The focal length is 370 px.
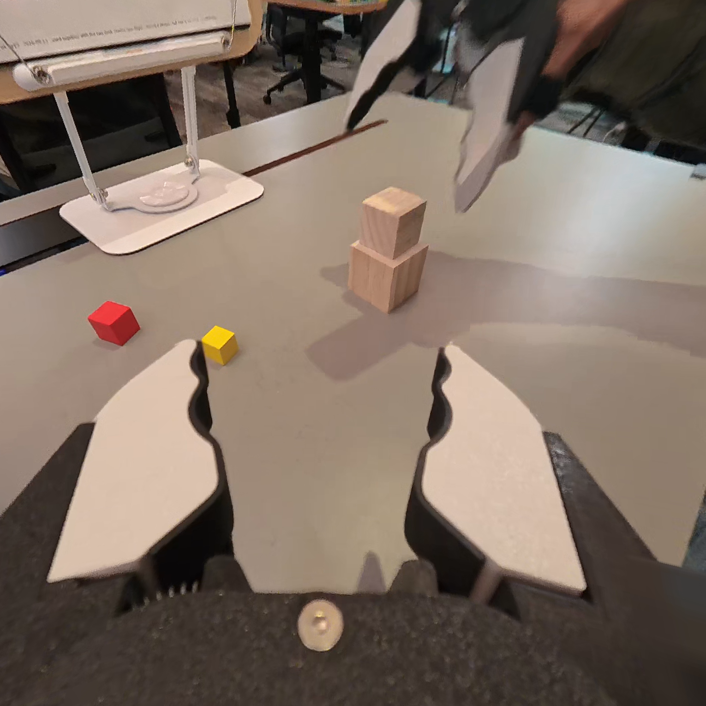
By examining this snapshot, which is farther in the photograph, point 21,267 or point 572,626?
point 21,267

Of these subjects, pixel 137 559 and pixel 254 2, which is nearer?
pixel 137 559

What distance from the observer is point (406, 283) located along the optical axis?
0.352 meters

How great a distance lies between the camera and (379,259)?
0.327 m

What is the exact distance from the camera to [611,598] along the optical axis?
0.059 meters

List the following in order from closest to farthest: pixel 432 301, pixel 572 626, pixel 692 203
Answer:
1. pixel 572 626
2. pixel 432 301
3. pixel 692 203

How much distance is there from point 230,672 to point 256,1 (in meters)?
0.586

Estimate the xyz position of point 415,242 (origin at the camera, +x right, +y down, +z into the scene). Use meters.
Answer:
(0.053, -0.097, 0.342)

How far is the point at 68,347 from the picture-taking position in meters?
0.304

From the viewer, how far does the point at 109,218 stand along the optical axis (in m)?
0.442

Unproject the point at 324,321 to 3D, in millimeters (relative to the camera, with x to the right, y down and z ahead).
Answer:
(-29, -28, 344)

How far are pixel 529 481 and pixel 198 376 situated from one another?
0.083 m

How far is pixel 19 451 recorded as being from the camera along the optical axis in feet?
0.778

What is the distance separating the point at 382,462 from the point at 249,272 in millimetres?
247

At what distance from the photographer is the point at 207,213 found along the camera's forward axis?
0.460m

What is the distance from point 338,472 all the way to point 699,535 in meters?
0.388

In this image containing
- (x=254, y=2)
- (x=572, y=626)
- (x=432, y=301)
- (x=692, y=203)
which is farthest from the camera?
(x=692, y=203)

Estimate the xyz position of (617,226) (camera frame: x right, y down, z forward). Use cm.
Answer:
(31.4, -15.1, 48.5)

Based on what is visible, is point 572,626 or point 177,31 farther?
point 177,31

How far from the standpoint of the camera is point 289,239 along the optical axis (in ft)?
1.430

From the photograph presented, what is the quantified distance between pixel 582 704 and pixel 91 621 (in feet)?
0.209

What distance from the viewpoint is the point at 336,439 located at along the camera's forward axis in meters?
0.261

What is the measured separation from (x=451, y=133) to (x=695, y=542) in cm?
66.7
